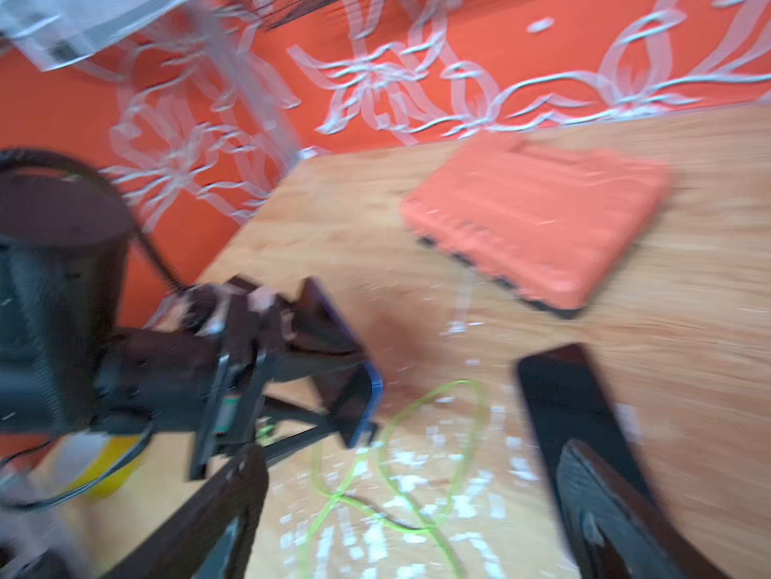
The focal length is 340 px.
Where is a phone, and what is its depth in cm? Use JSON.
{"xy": [562, 386], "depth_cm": 30.2}
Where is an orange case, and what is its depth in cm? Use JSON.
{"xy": [542, 213], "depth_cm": 36.6}
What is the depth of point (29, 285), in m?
0.148
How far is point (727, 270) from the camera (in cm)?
31.5
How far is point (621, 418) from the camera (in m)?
0.275
